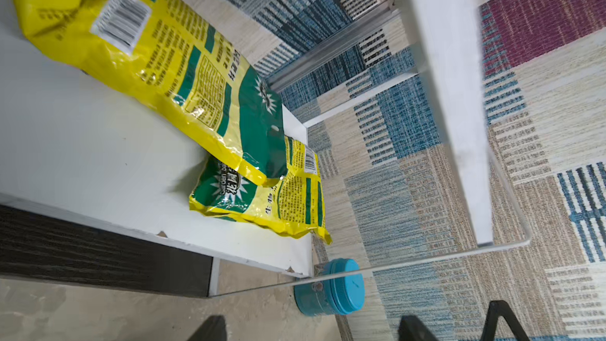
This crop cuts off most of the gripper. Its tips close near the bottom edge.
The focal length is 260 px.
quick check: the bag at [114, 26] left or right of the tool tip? left
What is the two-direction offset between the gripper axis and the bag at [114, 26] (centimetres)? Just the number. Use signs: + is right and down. [-10.5, -9.4]
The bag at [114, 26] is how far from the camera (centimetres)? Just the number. 13.6
